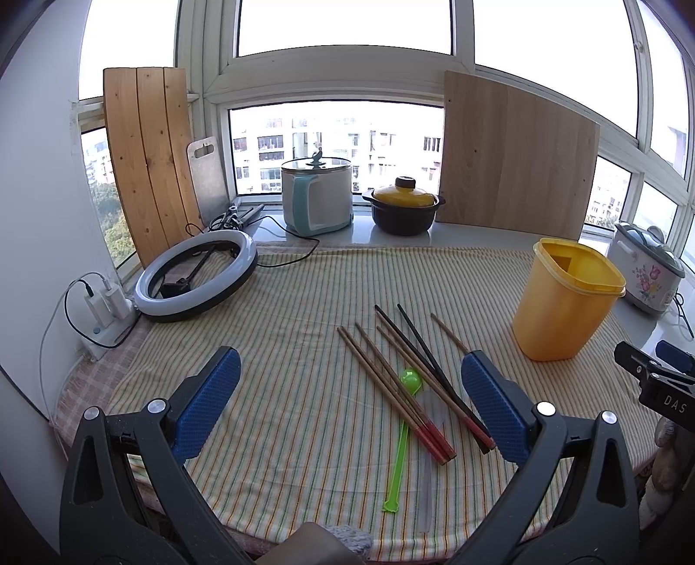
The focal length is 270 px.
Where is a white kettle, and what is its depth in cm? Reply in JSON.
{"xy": [317, 189], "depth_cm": 52.4}
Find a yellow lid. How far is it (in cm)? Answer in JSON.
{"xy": [404, 195], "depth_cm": 56.5}
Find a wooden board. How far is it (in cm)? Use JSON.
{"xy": [520, 155], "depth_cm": 55.7}
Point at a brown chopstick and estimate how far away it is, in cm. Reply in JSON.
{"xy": [421, 432], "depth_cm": 22.0}
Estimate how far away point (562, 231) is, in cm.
64.6
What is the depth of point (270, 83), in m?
0.539
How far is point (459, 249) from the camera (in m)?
0.533
